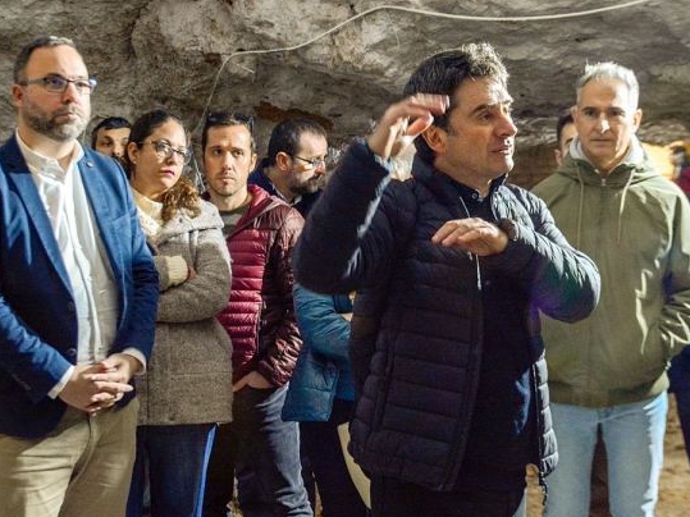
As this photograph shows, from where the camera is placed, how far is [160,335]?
349 centimetres

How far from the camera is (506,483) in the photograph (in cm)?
253

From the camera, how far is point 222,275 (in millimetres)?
3545

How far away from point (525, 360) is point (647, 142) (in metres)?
6.09

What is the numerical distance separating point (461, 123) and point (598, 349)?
1.37 m

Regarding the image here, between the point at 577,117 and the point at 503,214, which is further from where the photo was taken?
the point at 577,117

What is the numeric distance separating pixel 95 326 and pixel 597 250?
1.84m

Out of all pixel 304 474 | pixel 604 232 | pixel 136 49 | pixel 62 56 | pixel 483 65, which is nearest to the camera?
pixel 483 65

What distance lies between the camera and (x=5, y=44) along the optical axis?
5.21m

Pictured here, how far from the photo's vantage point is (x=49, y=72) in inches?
117

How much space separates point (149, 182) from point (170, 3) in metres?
1.75

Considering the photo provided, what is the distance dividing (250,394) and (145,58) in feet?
7.69

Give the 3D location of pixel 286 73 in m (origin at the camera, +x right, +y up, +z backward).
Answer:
(-0.32, 1.02, -5.37)

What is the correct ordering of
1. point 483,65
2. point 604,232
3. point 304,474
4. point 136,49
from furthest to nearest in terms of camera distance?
point 136,49, point 304,474, point 604,232, point 483,65

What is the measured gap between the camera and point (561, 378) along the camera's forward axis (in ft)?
11.7

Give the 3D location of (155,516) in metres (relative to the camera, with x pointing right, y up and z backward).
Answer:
(-0.67, -0.92, -3.46)

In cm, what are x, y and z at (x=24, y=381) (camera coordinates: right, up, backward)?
(-91, -35, -279)

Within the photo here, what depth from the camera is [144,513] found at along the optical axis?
423cm

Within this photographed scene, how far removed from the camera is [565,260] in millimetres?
2526

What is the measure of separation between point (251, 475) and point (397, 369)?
2.06 m

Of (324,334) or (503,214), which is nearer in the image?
(503,214)

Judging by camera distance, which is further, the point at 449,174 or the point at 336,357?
the point at 336,357

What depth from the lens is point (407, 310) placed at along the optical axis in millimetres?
2489
